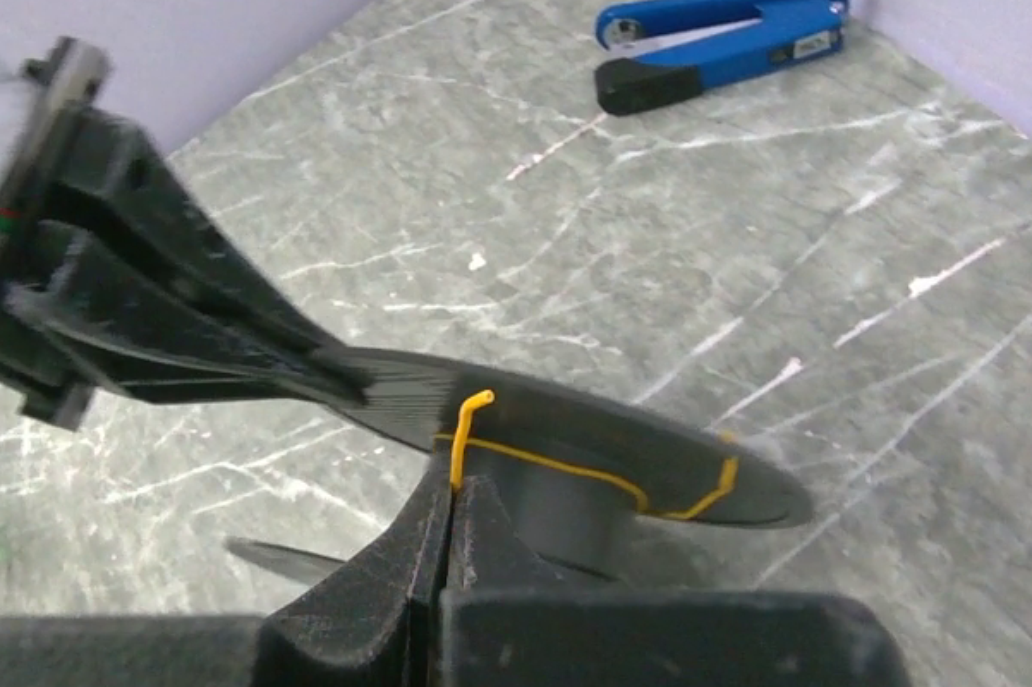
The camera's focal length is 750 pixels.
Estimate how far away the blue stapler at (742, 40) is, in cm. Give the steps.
Physical size ≈ 13.7 cm
Edge pixels: (604, 62), (842, 25)
Size in the image = sqrt((842 - 604)^2 + (62 - 25)^2) = 241 px
Distance = focal length * physical size / size in the image = 750 * 13.7 / 241 = 42.6 cm
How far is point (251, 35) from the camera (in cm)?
65.5
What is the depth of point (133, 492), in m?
0.52
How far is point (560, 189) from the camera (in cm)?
48.0
